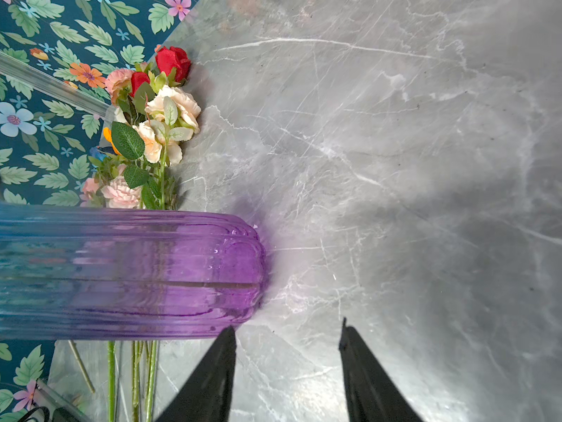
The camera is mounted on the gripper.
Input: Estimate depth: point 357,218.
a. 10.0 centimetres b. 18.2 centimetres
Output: b. 18.2 centimetres
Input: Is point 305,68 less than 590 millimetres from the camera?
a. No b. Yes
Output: b. Yes
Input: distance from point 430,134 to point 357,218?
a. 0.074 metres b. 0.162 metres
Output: a. 0.074 metres
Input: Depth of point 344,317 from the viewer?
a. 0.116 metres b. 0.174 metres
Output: b. 0.174 metres
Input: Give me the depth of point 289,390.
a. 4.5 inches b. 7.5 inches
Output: b. 7.5 inches
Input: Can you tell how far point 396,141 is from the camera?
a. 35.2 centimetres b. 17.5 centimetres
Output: b. 17.5 centimetres
